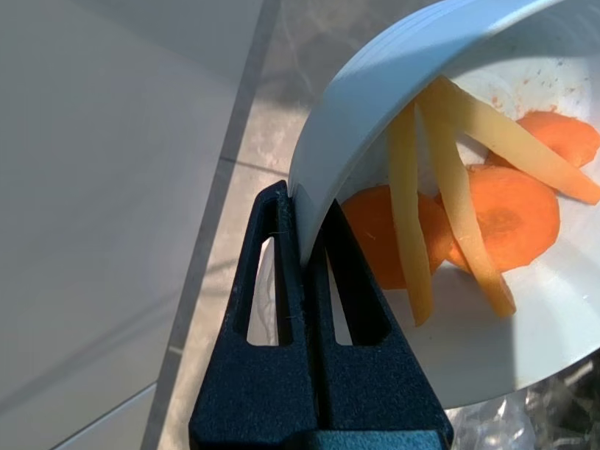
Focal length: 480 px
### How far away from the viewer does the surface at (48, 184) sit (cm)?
Around 25.0 centimeters

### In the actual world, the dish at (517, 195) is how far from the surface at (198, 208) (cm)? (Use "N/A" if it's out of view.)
Around 36.3 centimeters

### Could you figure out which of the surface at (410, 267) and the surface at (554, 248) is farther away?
The surface at (554, 248)

